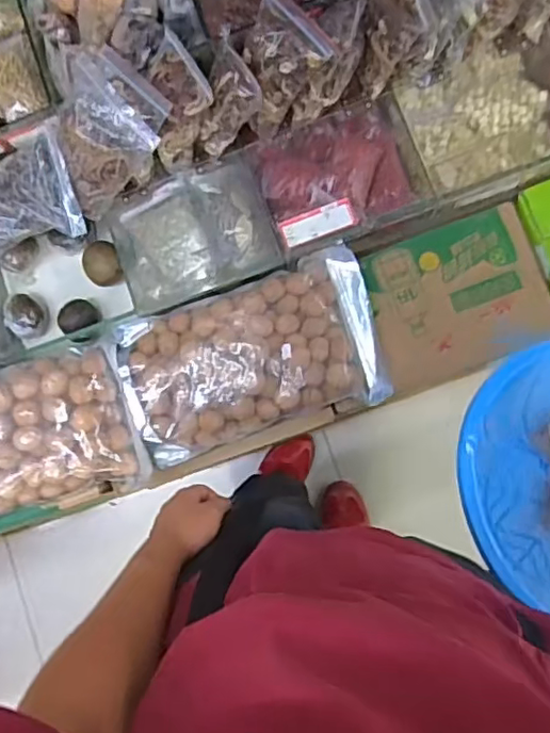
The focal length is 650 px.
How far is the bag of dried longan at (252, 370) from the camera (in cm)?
83.1
